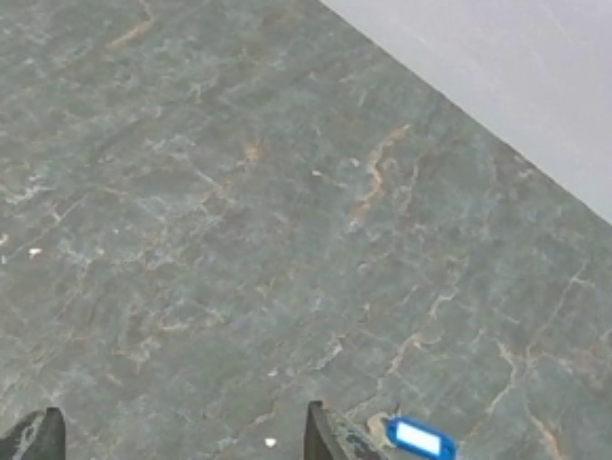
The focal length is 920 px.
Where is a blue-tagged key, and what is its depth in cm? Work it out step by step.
Pixel: (421, 439)
Opposite edges: (386, 425), (454, 453)
Size in pixels = √((454 - 386)² + (453 - 425)²) = 74 px
Actual size ≈ 4.8 cm
Depth = focal length × actual size / size in pixels = 920 × 4.8 / 74 = 59.7 cm
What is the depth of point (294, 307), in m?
0.648
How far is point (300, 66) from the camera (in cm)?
87.7
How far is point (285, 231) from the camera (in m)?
0.705
